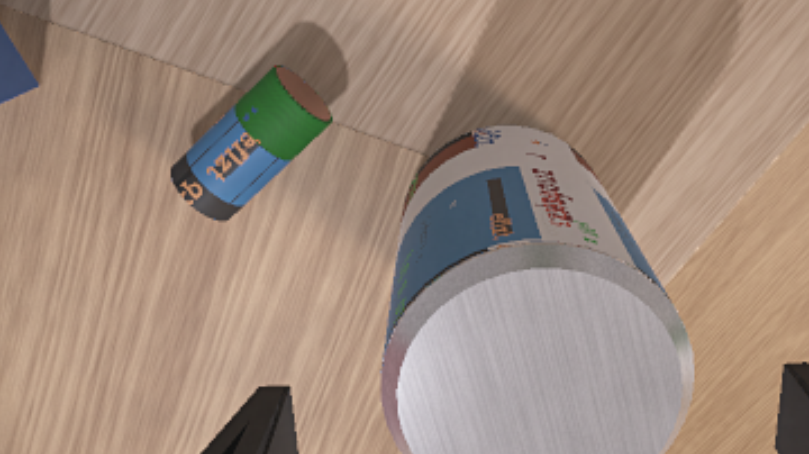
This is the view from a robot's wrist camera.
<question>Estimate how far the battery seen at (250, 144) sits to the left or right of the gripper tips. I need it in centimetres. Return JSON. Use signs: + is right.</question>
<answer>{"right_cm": -7.5}</answer>
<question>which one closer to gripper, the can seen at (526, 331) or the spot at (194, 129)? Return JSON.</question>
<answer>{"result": "can seen at (526, 331)"}</answer>
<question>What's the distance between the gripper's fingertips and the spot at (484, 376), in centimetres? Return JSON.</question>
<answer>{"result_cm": 6.7}</answer>
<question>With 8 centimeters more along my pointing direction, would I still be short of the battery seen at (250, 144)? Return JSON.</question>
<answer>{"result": true}</answer>
